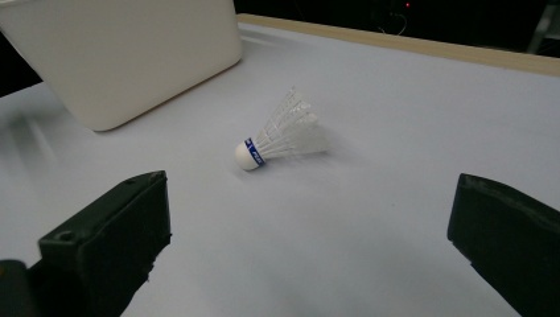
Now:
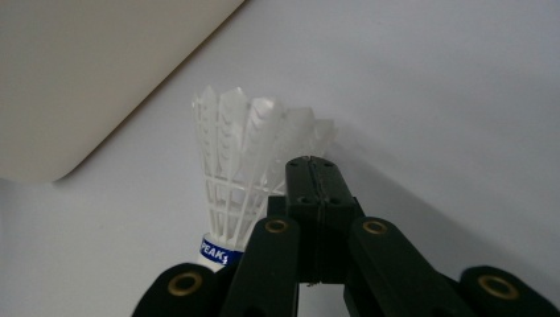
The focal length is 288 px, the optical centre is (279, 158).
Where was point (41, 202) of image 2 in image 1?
[85, 142]
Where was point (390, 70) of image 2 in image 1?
[296, 91]
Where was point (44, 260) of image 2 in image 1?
[91, 164]
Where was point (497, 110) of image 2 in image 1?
[331, 101]
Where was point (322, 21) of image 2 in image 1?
[270, 75]
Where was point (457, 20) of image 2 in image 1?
[323, 78]
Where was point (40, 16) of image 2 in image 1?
[147, 41]
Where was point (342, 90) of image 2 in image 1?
[276, 96]
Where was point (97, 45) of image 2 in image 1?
[162, 60]
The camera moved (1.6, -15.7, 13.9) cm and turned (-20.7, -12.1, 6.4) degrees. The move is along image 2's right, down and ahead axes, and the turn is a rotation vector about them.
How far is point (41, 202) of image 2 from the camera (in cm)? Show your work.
Same point in image 1: (85, 142)
Lens distortion: small
With the camera's turn undone = (85, 142) rotated by (20.7, 12.1, -6.4) degrees = (147, 57)
Shift in y = 57 − 202 = -145 px
Pixels from centre = 57 − 158 = -101 px
Depth = (focal length × move down − pixels from centre × move ahead) / shift = (288 × (-15.7) − (-101) × 13.9) / (-145) = (-4521.6 − (-1403.9)) / (-145) = -3117.7 / (-145) = 21.5 cm
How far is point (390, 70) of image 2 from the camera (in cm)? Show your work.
Same point in image 1: (296, 91)
Lens distortion: small
With the camera's turn undone = (296, 91) rotated by (20.7, 12.1, -6.4) degrees = (352, -46)
Shift in y = -46 − 70 = -116 px
Pixels from centre = -46 − 158 = -204 px
Depth = (focal length × move down − pixels from centre × move ahead) / shift = (288 × (-15.7) − (-204) × 13.9) / (-116) = (-4521.6 − (-2835.6)) / (-116) = -1686 / (-116) = 14.5 cm
